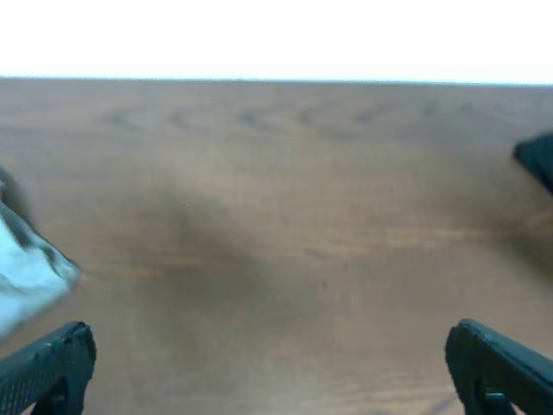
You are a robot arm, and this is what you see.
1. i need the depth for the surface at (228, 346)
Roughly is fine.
About 39 cm
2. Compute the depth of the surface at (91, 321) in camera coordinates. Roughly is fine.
About 38 cm
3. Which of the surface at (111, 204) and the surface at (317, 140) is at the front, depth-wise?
The surface at (111, 204)
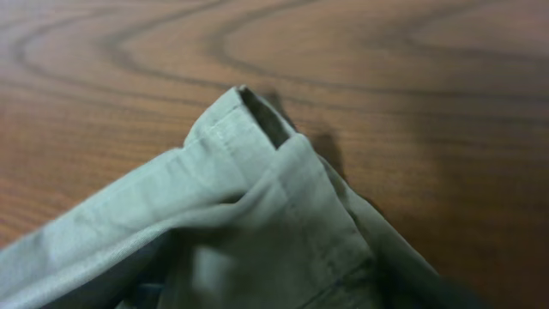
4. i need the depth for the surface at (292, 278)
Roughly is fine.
About 11 cm
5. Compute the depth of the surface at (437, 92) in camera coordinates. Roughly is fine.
About 12 cm
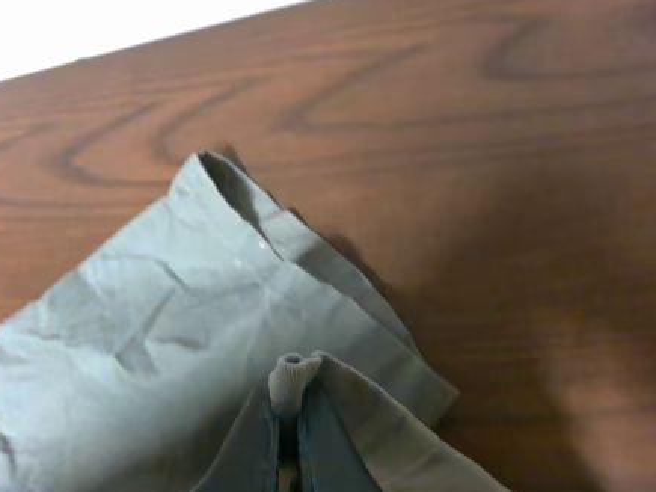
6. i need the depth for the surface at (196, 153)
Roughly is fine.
About 32 cm
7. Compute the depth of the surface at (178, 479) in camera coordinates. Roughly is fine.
About 28 cm
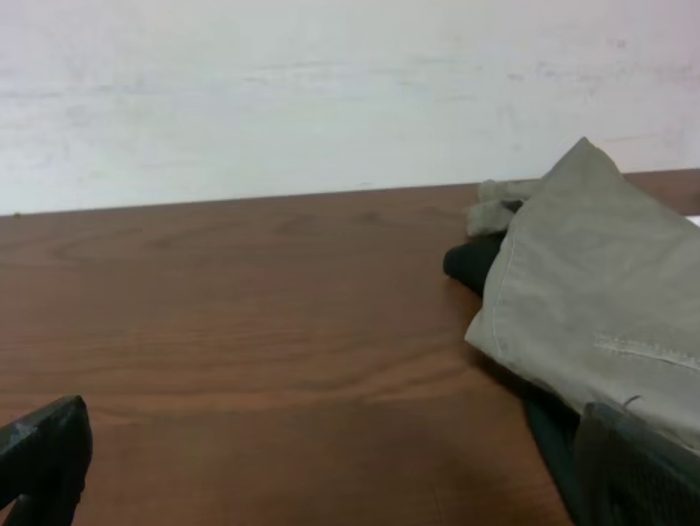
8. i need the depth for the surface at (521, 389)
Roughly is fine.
About 33 cm
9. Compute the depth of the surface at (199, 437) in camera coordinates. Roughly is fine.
About 30 cm
